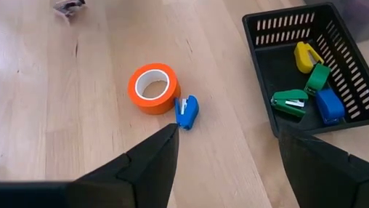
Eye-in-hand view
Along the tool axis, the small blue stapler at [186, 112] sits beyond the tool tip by 15.2 centimeters.
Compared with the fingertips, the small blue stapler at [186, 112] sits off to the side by 3.7 centimeters left.
